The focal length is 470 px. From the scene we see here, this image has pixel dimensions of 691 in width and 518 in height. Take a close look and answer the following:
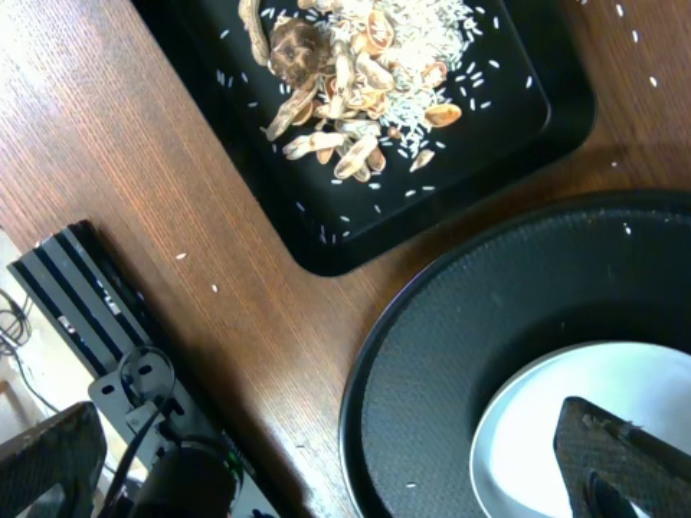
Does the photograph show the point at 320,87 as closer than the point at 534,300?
Yes

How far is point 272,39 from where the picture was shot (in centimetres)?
26.1

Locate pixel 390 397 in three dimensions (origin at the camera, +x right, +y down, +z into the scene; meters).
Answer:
(0.033, 0.103, 0.347)

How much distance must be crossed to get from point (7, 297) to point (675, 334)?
1.520 meters

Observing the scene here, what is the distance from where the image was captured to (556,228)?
304 millimetres

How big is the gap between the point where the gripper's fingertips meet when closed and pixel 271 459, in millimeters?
313

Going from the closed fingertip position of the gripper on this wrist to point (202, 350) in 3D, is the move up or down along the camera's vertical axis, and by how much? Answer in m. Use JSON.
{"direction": "down", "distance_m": 0.035}

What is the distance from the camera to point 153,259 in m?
0.331

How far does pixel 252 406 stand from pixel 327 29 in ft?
0.890

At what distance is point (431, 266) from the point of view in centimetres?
30.6

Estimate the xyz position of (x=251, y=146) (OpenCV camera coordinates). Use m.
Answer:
(-0.060, -0.072, 0.296)

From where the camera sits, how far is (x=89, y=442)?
89 mm

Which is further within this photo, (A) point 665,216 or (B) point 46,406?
(B) point 46,406

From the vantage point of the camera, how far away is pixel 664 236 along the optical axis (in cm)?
30.2

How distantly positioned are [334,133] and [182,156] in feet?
0.340

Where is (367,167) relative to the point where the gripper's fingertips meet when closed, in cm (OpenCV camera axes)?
(1.7, -9.2, 20.4)

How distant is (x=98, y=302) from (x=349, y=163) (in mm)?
199

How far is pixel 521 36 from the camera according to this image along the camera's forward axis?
0.891ft

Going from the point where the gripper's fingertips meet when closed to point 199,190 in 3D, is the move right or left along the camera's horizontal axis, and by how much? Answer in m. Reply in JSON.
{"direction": "left", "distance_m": 0.096}

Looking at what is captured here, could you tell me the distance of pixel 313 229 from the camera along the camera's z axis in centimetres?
31.2

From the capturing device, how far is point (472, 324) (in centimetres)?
32.7

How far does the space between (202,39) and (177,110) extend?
0.046 m

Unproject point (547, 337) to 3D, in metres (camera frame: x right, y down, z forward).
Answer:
(0.140, 0.054, 0.327)

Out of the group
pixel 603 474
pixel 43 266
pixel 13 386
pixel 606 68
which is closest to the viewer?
pixel 603 474

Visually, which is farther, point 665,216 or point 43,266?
point 43,266

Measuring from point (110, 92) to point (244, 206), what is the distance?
0.369ft

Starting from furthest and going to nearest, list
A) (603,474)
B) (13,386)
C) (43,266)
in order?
(13,386) > (43,266) > (603,474)
